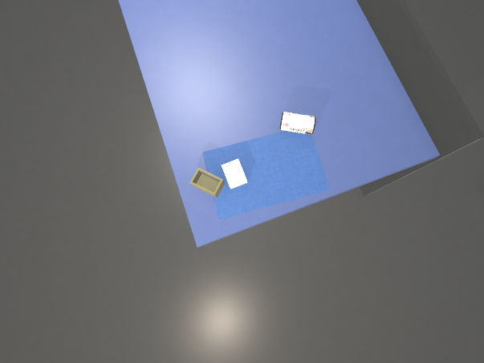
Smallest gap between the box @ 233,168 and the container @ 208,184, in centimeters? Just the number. 1.1
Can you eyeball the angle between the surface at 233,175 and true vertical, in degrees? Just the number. 90
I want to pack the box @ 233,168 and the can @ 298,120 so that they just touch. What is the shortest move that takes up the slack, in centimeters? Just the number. 18.8
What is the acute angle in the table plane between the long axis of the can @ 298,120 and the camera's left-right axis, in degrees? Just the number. 10
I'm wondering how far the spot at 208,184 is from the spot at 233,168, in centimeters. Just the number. 11.0
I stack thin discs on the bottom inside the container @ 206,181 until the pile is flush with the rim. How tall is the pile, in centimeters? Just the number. 5.1
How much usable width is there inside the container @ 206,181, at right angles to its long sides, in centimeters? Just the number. 4.7
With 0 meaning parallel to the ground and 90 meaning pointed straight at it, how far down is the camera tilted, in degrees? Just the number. 77
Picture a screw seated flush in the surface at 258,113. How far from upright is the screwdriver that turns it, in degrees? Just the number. 0
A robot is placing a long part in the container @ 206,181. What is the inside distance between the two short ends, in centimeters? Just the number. 8.3
